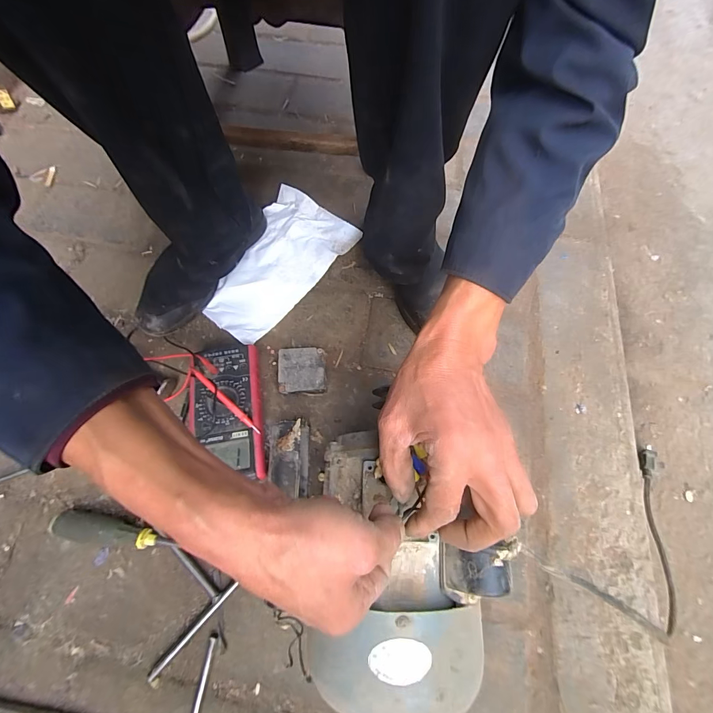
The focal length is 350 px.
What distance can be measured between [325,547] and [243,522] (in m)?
0.044

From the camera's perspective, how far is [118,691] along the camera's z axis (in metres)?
0.369

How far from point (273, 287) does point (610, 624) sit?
60.0 cm

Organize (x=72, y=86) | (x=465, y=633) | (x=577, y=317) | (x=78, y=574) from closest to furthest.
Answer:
(x=72, y=86) → (x=465, y=633) → (x=78, y=574) → (x=577, y=317)

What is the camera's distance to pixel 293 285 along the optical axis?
1.808ft

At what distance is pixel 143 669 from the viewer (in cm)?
37.4

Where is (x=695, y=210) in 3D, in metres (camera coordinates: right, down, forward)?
(0.834, -0.359, 0.856)

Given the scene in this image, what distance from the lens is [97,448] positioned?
171 mm

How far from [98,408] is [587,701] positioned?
52.6 centimetres

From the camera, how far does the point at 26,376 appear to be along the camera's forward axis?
0.548ft

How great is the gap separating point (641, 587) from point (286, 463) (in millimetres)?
429

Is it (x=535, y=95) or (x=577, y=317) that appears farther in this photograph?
(x=577, y=317)

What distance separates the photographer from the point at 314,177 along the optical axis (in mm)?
652

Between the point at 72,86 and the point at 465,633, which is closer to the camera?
the point at 72,86

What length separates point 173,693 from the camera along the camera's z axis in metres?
0.365

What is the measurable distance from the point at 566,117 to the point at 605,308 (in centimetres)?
40.3

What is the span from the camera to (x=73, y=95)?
0.217 m

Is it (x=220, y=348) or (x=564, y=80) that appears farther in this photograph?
(x=220, y=348)

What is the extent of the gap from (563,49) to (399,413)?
0.825 feet

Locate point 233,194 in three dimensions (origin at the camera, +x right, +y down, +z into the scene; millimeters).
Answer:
(-159, -209, 451)

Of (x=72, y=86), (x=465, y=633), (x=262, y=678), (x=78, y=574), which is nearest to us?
(x=72, y=86)

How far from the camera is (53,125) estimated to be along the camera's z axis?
2.325 ft

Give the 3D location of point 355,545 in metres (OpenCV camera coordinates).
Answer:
(0.000, 0.101, 0.185)
